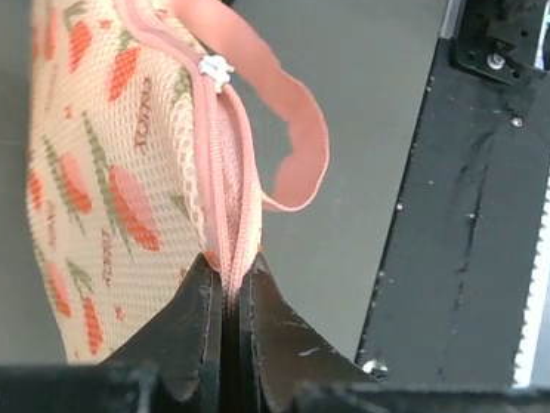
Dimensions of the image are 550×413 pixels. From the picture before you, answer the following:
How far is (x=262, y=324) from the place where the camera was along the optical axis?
96 millimetres

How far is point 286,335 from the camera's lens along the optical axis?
9.2 cm

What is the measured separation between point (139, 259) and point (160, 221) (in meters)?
0.02

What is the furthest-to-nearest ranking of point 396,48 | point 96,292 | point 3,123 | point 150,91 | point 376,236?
point 396,48
point 376,236
point 3,123
point 96,292
point 150,91

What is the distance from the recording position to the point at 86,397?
0.108 ft

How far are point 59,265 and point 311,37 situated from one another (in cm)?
29.9

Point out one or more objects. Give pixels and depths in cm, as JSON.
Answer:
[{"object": "laundry bag", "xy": [119, 133], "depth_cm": 16.9}, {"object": "loose pink loop strap", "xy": [293, 141], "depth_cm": 43.5}]

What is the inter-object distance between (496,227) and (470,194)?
3.1cm

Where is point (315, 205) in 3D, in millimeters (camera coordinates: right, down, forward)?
(29, -1, 427)

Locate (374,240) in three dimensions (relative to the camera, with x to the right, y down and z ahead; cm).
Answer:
(7.2, 2.5, 43.2)

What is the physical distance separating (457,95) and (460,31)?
0.05 metres

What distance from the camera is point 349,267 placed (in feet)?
1.39

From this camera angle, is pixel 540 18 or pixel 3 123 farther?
pixel 540 18

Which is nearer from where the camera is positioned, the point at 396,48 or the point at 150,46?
the point at 150,46

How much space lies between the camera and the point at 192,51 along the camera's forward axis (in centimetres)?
15.3

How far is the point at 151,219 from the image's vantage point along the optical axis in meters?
0.16

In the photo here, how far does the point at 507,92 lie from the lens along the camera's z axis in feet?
1.58

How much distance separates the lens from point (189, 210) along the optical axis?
13.1 centimetres
